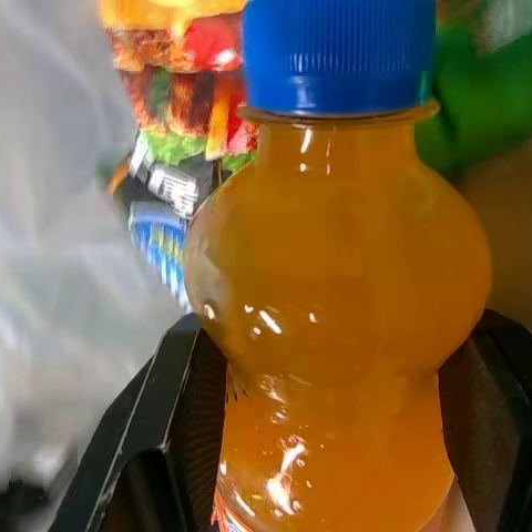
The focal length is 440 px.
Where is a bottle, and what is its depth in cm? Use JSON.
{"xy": [336, 321], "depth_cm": 6.6}
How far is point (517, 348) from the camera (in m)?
0.069
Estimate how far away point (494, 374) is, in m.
0.066
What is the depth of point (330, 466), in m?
0.083
